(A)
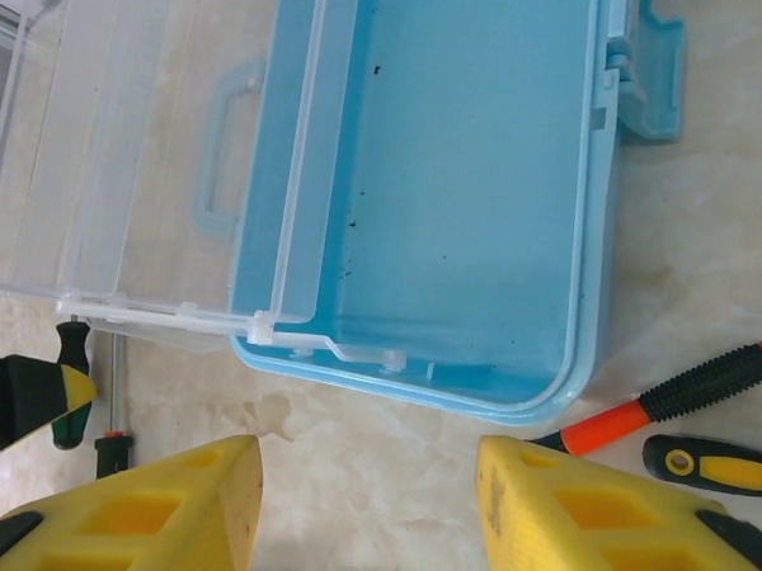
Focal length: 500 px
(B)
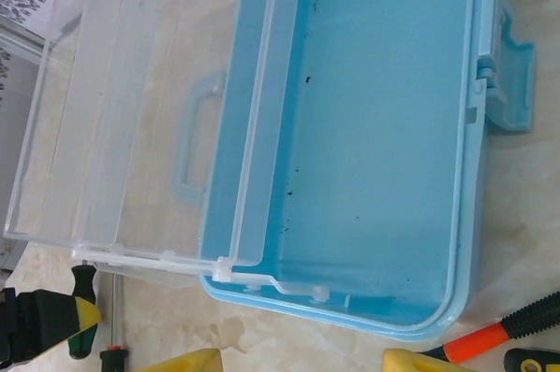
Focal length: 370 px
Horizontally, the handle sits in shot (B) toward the right.
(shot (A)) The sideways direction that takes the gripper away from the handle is left.
